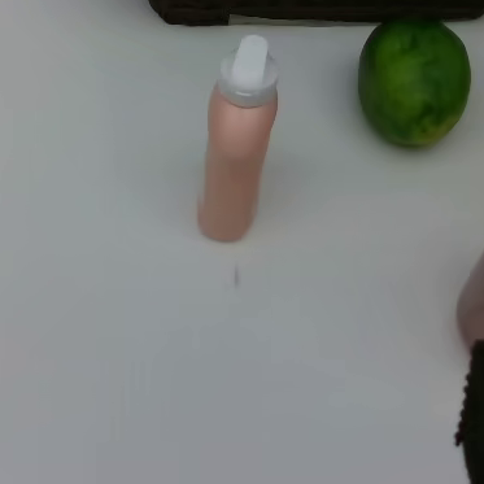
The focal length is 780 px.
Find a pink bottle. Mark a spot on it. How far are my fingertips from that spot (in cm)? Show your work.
Where the fingertips would meet: pixel (207, 369), depth: about 12.4 cm
Pink bottle: pixel (234, 139), depth: about 36.4 cm
Forward = object depth - fingertip depth = 36.4 - 12.4 = 24.0 cm
Right of the fingertips: about 1.9 cm
Down from the fingertips: about -4.8 cm
Distance = sqrt(forward^2 + right^2 + down^2) = sqrt(24.0^2 + 1.9^2 + (-4.8)^2) = 24.5 cm
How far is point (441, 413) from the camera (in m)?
0.385
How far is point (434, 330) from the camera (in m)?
0.411
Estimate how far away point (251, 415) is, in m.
0.378
